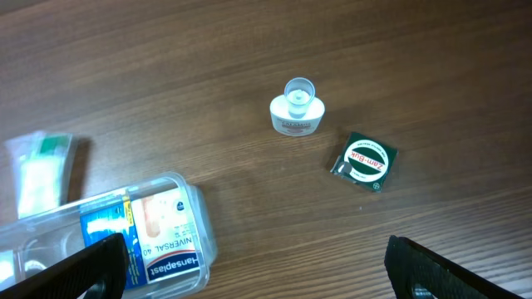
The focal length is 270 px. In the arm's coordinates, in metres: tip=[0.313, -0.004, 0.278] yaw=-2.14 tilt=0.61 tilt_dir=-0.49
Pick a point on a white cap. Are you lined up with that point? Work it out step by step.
White cap: at (296, 112)
Where the gripper would land if lowered vertically: (275, 210)
Error right in the picture ≈ 0.025 m
Error up in the picture ≈ 0.108 m
Picture right, in the arm's axes = (cos(yaw), sin(yaw)) = (cos(-2.14), sin(-2.14)) = (-0.539, -0.842)
Picture up, in the arm's axes = (-sin(yaw), cos(yaw)) = (0.842, -0.539)
Move = error right · picture right + error up · picture up = 0.025 · (-0.539, -0.842) + 0.108 · (0.842, -0.539) = (0.077, -0.079) m
Target = tip + move = (0.313, -0.004) + (0.077, -0.079) = (0.390, -0.083) m
Length of the move = √(0.077² + (-0.079)²) = 0.110 m
Lined up (within 0.02 m)? 0.110 ≥ 0.02, so no
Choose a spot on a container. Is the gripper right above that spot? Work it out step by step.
Container: at (195, 207)
Where the gripper would land if lowered vertically: (275, 210)
Error right in the picture ≈ -0.110 m
Error up in the picture ≈ 0.005 m
Picture right, in the arm's axes = (cos(yaw), sin(yaw)) = (cos(-2.14), sin(-2.14)) = (-0.539, -0.842)
Picture up, in the arm's axes = (-sin(yaw), cos(yaw)) = (0.842, -0.539)
Move = error right · picture right + error up · picture up = -0.110 · (-0.539, -0.842) + 0.005 · (0.842, -0.539) = (0.064, 0.090) m
Target = tip + move = (0.313, -0.004) + (0.064, 0.090) = (0.377, 0.086) m
Length of the move = √(0.064² + 0.090²) = 0.110 m
Lined up (within 0.02 m)? 0.110 ≥ 0.02, so no
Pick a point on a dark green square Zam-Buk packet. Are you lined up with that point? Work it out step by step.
Dark green square Zam-Buk packet: at (364, 162)
Where the gripper would land if lowered vertically: (275, 210)
Error right in the picture ≈ 0.117 m
Error up in the picture ≈ 0.063 m
Picture right, in the arm's axes = (cos(yaw), sin(yaw)) = (cos(-2.14), sin(-2.14)) = (-0.539, -0.842)
Picture up, in the arm's axes = (-sin(yaw), cos(yaw)) = (0.842, -0.539)
Move = error right · picture right + error up · picture up = 0.117 · (-0.539, -0.842) + 0.063 · (0.842, -0.539) = (-0.010, -0.132) m
Target = tip + move = (0.313, -0.004) + (-0.010, -0.132) = (0.303, -0.136) m
Length of the move = √((-0.010)² + (-0.132)²) = 0.132 m
Lined up (within 0.02 m)? 0.132 ≥ 0.02, so no
